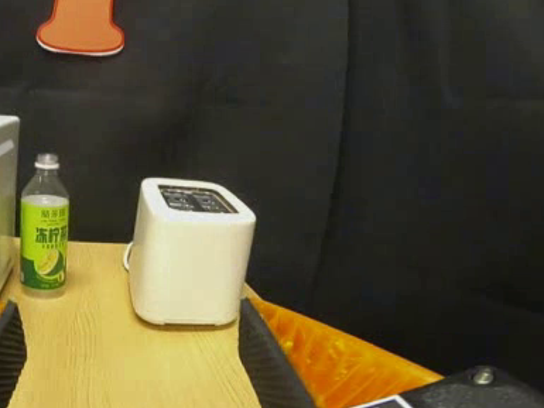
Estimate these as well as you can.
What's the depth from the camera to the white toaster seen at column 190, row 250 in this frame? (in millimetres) The camera is 457 millimetres from the white toaster seen at column 190, row 250.
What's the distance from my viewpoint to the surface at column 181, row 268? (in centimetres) Somewhere near 46.2 centimetres.
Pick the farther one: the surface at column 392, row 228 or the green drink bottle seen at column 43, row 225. The surface at column 392, row 228.
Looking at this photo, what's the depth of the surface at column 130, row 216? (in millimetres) 800 millimetres, roughly.
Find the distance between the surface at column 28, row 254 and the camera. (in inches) The camera is 18.9 inches from the surface at column 28, row 254.
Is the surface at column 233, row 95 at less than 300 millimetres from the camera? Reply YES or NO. NO
